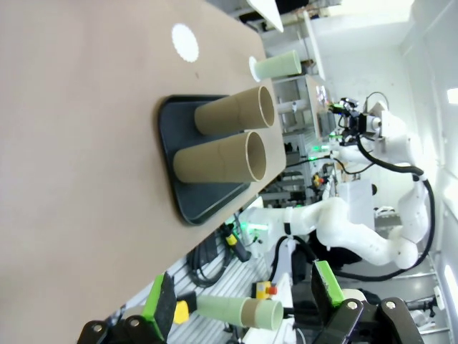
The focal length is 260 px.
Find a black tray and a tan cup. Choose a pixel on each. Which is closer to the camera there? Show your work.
Black tray: pixel (197, 201), depth: about 53.9 cm
Tan cup: pixel (232, 159), depth: about 40.6 cm
Compare the depths: 40.6 < 53.9
Closer: tan cup
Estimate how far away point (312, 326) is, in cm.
126.9
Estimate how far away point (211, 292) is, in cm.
79.8
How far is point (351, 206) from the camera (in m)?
2.27
